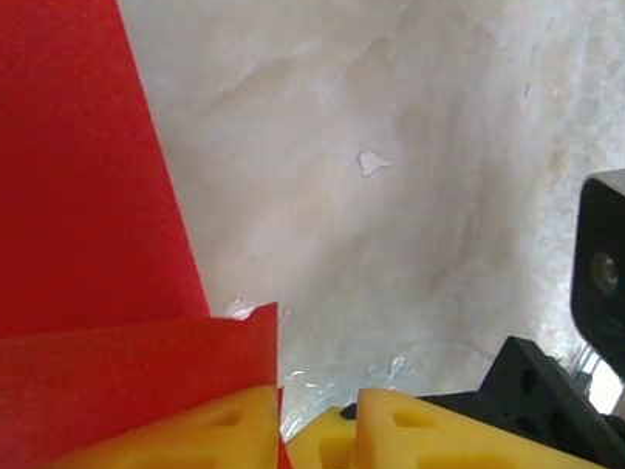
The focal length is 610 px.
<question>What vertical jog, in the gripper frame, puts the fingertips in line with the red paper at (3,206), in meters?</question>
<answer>Up 0.035 m</answer>
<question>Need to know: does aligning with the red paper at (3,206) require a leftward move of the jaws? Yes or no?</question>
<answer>Yes</answer>
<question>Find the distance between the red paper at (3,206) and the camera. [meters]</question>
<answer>0.082 m</answer>
